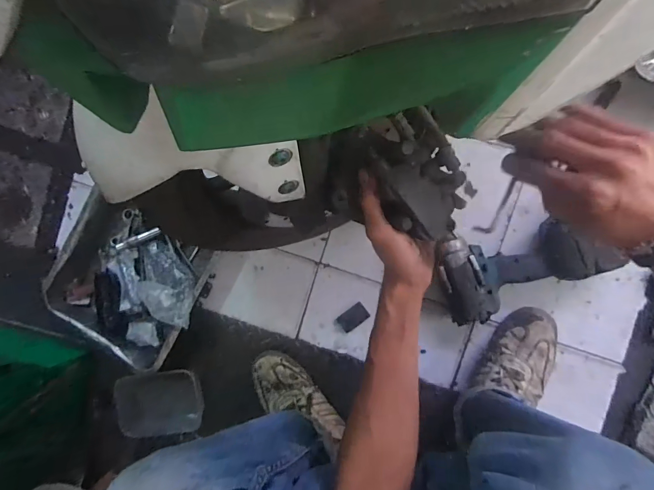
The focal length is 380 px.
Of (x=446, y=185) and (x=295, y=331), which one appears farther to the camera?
(x=295, y=331)

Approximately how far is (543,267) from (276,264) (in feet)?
1.536

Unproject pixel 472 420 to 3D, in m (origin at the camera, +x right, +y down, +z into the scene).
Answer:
(0.199, 0.241, 0.516)

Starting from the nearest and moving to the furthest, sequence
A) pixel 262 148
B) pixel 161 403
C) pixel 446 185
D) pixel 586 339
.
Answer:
pixel 262 148, pixel 446 185, pixel 586 339, pixel 161 403

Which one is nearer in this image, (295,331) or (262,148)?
(262,148)

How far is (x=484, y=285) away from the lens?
0.608 metres

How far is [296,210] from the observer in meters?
0.477

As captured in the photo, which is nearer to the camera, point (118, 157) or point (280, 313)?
point (118, 157)

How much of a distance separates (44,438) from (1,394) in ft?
0.516

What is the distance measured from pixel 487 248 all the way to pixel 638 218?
1.299 ft

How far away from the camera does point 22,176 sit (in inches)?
32.29

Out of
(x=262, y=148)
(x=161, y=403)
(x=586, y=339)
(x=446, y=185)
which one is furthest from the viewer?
(x=161, y=403)

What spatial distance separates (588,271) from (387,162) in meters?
0.429

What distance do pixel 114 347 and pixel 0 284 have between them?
51.7cm

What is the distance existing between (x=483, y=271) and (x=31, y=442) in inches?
33.29

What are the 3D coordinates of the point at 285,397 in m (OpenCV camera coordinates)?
(-0.075, 0.276, 0.677)

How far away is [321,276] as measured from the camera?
72.2 centimetres

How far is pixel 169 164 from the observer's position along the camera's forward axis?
1.011 ft

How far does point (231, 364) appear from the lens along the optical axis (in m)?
0.751

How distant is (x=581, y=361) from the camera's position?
64.6cm

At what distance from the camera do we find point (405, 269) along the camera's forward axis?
386 millimetres

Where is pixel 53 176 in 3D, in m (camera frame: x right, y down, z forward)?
(-0.609, -0.153, 0.835)

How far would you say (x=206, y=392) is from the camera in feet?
2.428
